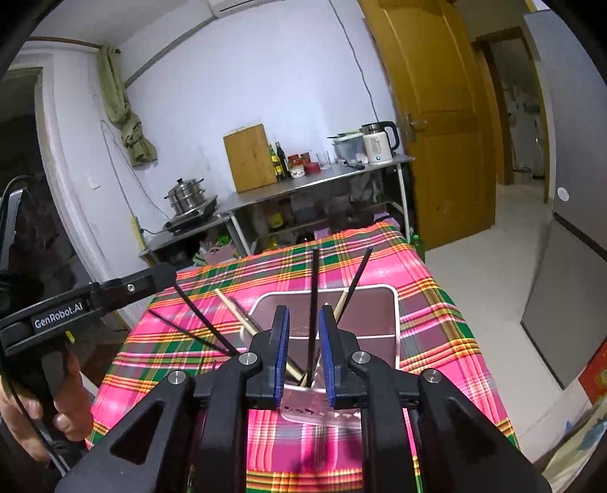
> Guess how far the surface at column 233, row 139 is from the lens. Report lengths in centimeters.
roughly 144.7 cm
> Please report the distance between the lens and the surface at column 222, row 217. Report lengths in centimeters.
roughly 126.6 cm
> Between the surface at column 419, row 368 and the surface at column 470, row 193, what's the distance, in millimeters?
roughly 1648 mm
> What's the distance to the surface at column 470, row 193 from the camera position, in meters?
roughly 1.338 m
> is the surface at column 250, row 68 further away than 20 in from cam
yes
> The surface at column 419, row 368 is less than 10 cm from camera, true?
no
